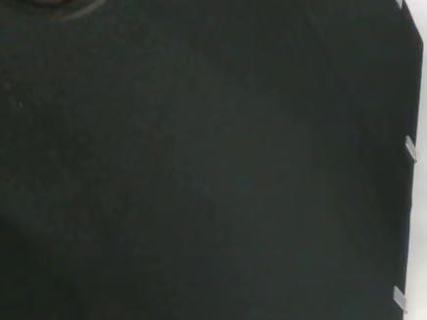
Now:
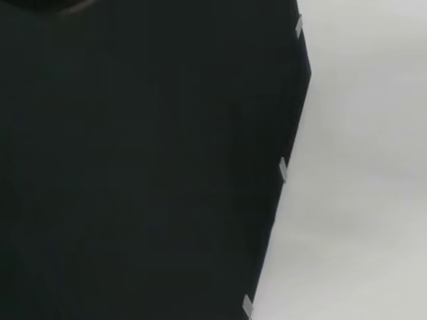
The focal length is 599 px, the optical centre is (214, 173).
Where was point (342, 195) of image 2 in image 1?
out of view
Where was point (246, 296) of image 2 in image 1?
[396, 288]
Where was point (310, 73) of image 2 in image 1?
[421, 41]
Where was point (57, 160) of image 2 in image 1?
[169, 173]
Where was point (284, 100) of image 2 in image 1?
[398, 76]
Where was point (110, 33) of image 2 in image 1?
[199, 40]
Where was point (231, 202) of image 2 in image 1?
[359, 191]
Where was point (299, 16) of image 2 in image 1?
out of view
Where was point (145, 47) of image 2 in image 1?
[237, 47]
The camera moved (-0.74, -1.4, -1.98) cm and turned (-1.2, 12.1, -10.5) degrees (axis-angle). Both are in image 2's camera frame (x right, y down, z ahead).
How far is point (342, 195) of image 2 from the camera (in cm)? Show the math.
Same point in image 1: out of view, so can't triangulate
Depth: about 94.0 cm
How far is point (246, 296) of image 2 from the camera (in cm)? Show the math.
Same point in image 1: (396, 288)
Lens distortion: small
Without the rotation = (396, 288) rotated by (1.2, -12.1, 10.5) degrees = (243, 290)
Parallax in y = 290 - 296 = -6 px, too small to triangulate
Depth: about 84.5 cm
